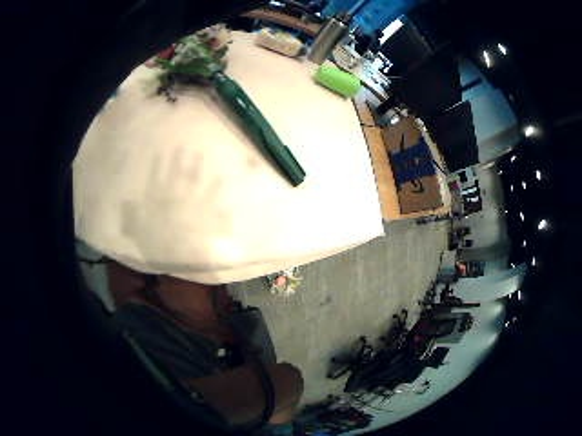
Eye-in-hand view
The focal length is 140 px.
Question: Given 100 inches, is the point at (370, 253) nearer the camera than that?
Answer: yep

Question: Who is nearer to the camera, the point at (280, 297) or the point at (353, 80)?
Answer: point at (353, 80)

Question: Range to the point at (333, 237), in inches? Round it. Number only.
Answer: 10

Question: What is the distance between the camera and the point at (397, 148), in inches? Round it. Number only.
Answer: 18

